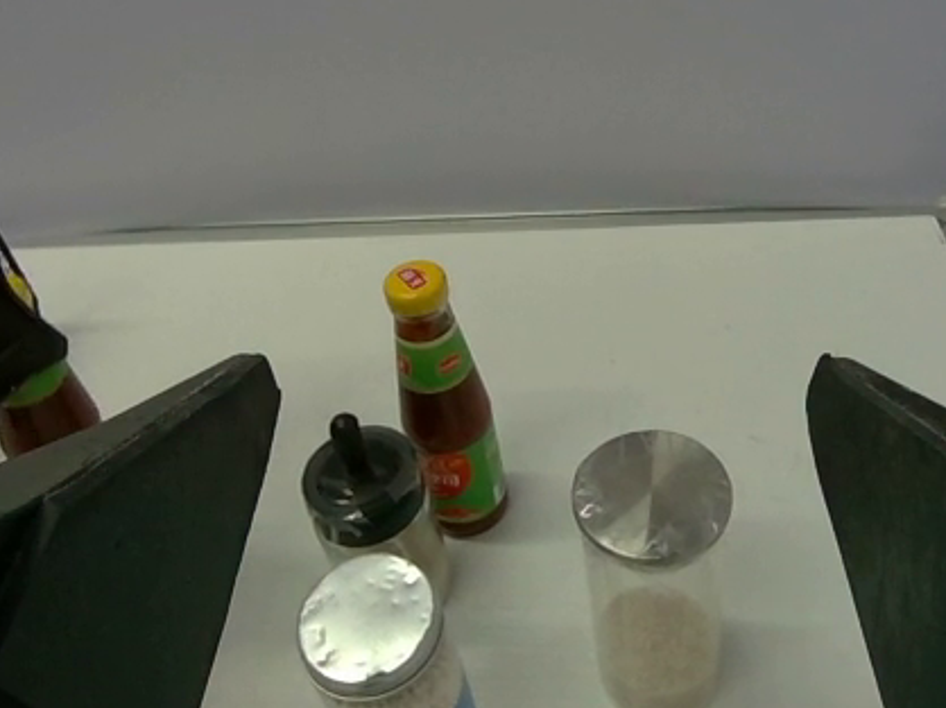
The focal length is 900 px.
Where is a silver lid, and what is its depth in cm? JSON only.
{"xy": [650, 494], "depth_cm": 37.8}
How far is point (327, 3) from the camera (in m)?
0.722
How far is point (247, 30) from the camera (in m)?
0.743
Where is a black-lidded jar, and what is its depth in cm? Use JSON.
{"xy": [365, 489], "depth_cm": 45.1}
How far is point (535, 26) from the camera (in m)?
0.719
